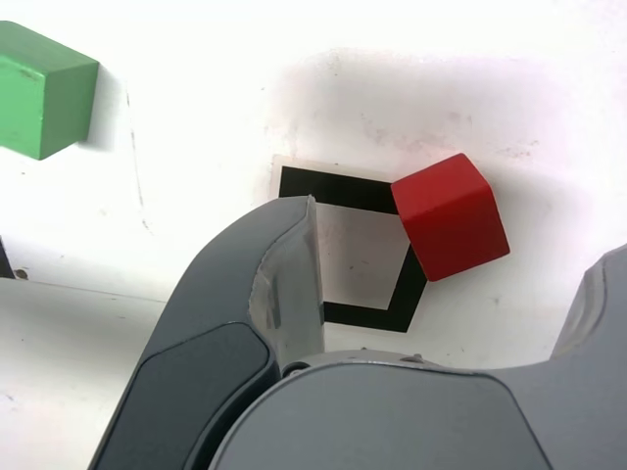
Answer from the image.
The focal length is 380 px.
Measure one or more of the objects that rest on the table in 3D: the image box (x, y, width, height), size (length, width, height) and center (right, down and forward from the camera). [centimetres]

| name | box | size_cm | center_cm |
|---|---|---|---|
| red cube | [392, 154, 117, 127] | [4.1, 3.9, 4.0] | [6.5, -1.1, 19.1] |

